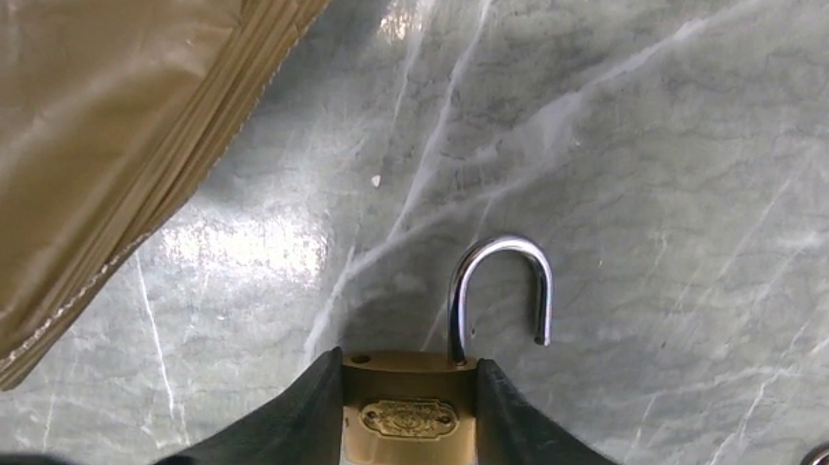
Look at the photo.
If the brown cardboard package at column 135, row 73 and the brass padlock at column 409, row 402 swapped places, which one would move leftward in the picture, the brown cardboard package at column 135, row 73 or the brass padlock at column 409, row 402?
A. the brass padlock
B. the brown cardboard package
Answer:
A
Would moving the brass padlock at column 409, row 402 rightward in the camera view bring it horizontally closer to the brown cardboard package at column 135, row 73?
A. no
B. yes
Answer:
A
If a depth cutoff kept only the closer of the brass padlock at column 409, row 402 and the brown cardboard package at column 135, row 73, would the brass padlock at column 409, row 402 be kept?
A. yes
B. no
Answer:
B
